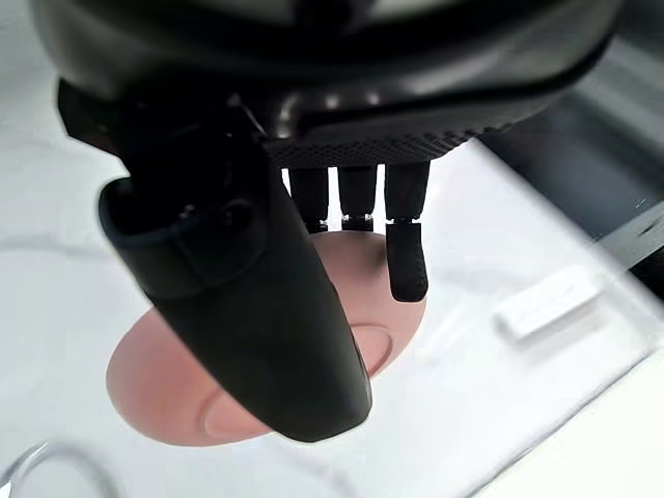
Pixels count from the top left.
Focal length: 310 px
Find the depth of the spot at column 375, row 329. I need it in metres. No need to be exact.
About 0.15 m.
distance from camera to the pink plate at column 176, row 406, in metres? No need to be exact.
About 0.13 m.
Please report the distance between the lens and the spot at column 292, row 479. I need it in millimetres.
About 506 mm.
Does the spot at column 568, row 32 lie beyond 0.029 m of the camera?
Yep.
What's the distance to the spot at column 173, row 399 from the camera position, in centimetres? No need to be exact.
About 13 cm.
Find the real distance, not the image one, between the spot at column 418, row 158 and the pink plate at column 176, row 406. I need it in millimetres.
About 135 mm.
